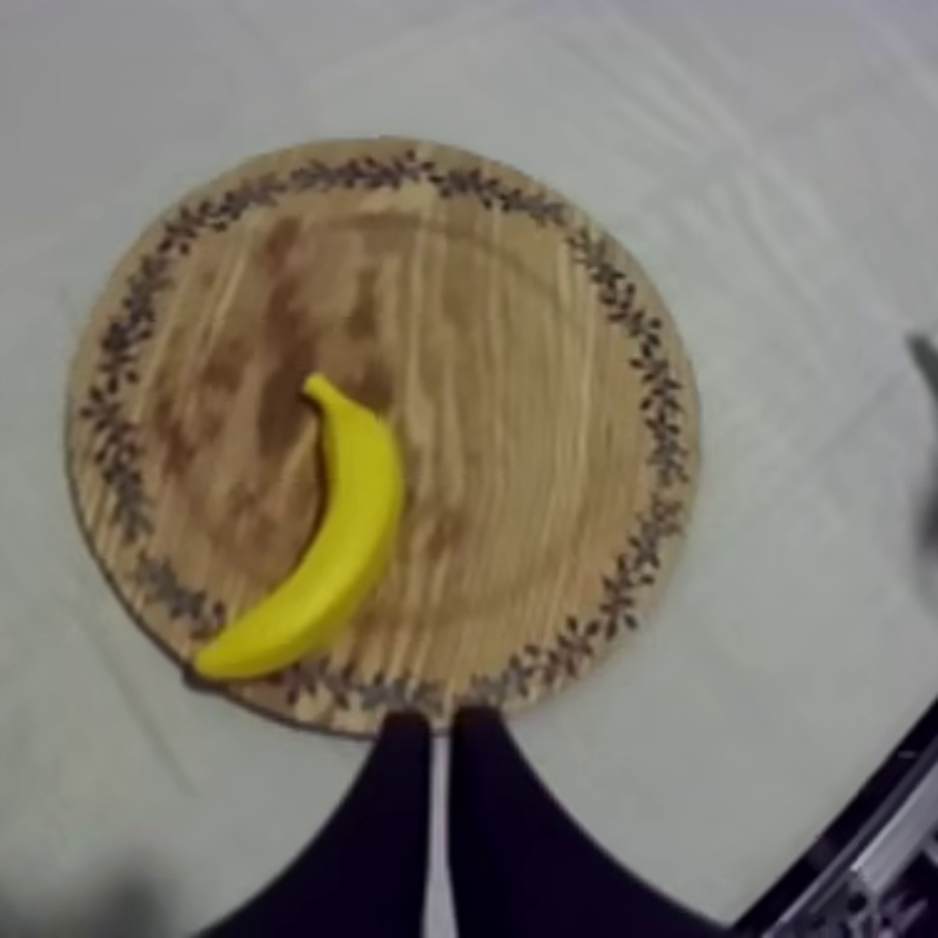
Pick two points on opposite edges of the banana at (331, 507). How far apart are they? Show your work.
Real size: about 13.5 cm
Endpoints: (265, 675), (371, 409)
Size in the image = sqrt((371 - 265)^2 + (675 - 409)^2) = 286 px
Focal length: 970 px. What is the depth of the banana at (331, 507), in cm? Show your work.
Depth = focal length * real size / size in the image = 970 * 13.5 / 286 = 45.8 cm
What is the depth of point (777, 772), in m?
0.449
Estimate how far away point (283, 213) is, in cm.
51.0
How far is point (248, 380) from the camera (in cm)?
47.3
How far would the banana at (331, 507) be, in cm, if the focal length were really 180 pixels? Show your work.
Depth = focal length * real size / size in the image = 180 * 13.5 / 286 = 8.5 cm
